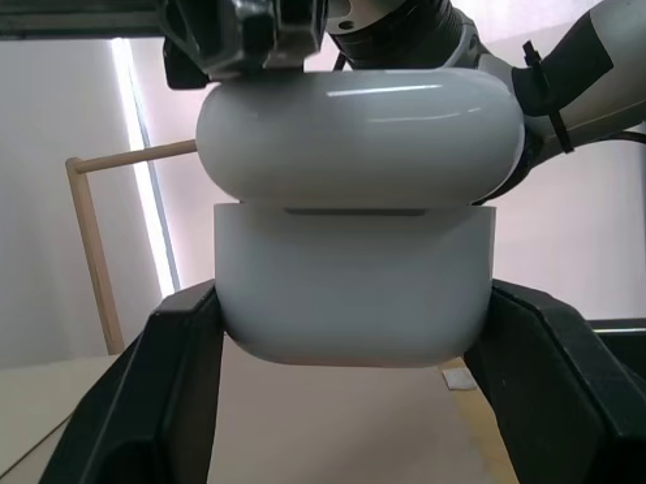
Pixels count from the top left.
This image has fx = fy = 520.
What's the distance between the surface at column 572, row 132 and the surface at column 352, row 38? A rough figure will do. Answer: 0.13 m
Let me know the depth of the surface at column 353, row 299. A rough figure will do. Answer: 0.09 m
Distance from the surface at column 353, row 299 to the surface at column 571, row 396? A rough figure will do. Answer: 0.04 m
distance from camera to the surface at column 572, row 132? A rough figure will do. Answer: 0.29 m
Give me the depth of the surface at column 297, row 249. A rough figure will do. Answer: 0.09 m
